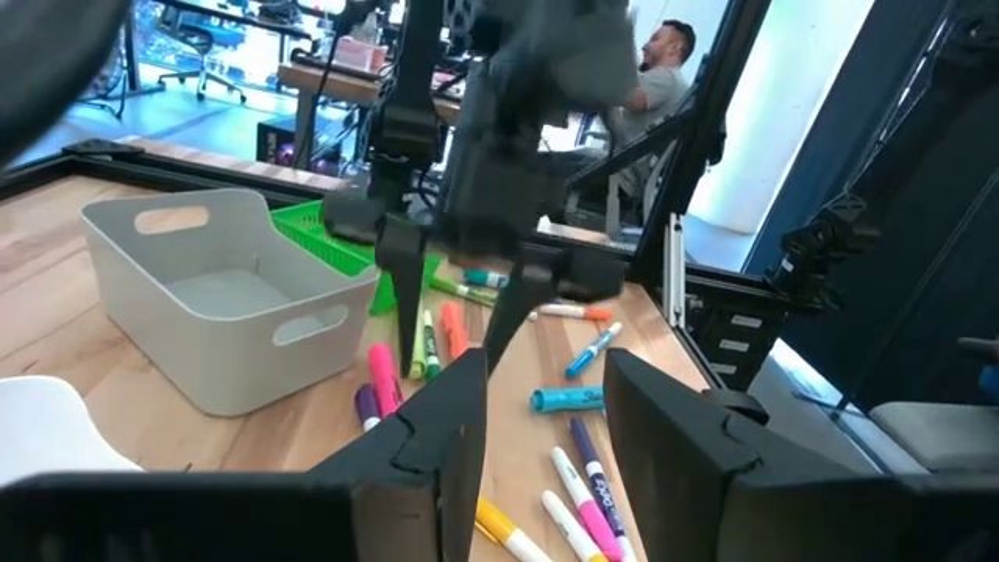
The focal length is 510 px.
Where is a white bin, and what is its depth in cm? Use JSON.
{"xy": [258, 291], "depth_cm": 46.0}
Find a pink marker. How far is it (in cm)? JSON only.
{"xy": [380, 353], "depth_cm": 39.4}
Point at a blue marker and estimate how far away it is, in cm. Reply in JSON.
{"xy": [581, 366], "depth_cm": 46.9}
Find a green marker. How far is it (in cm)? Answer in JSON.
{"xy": [428, 328], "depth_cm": 46.0}
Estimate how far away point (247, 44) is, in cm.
373.7
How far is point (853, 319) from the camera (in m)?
2.248
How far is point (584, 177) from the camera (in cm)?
63.2
